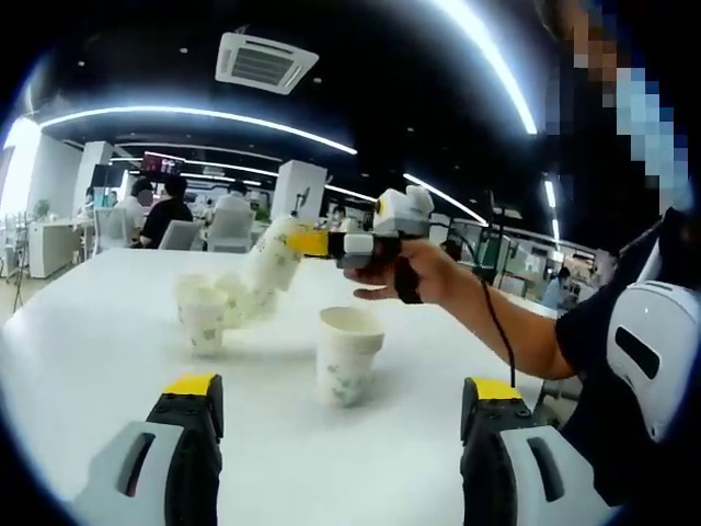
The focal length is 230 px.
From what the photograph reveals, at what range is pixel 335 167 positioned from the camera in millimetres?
4838

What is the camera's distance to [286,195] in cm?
455.3

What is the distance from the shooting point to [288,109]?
2733 millimetres

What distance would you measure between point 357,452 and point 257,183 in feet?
19.144

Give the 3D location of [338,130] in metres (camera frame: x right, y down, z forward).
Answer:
(-0.130, -2.376, 3.317)

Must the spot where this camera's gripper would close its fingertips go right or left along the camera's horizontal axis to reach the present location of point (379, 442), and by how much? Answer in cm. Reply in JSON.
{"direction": "right", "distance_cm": 3.6}

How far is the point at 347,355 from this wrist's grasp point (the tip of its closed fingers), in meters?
0.095

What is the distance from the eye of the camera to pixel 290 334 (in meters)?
0.392

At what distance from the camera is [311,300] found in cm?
59.8

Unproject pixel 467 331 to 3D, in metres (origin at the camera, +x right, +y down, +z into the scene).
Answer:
(0.318, 0.150, 0.543)

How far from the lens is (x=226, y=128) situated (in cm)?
349.0

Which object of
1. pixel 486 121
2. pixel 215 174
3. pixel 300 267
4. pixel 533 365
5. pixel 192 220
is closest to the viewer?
pixel 533 365

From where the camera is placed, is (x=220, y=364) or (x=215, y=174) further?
(x=215, y=174)

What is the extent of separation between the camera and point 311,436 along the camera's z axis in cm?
18.5

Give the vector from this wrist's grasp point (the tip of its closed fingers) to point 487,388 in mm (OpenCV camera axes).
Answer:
(68, 2, -40)

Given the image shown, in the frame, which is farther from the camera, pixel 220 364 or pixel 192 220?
pixel 192 220

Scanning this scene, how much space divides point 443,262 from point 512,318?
4.99 inches

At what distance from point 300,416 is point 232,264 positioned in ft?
2.463

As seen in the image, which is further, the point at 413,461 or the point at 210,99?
the point at 210,99

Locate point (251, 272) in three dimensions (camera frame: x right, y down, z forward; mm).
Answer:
(-121, -3, 278)

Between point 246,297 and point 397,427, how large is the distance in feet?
0.860

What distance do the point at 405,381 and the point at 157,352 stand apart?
1.187ft

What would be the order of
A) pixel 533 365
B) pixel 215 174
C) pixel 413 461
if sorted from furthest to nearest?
1. pixel 215 174
2. pixel 533 365
3. pixel 413 461

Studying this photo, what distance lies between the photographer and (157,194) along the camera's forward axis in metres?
2.153

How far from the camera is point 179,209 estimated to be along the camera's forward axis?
62.48 inches

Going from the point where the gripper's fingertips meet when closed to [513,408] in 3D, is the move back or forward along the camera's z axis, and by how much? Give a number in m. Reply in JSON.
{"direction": "back", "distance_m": 0.061}

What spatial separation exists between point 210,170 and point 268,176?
152.7cm
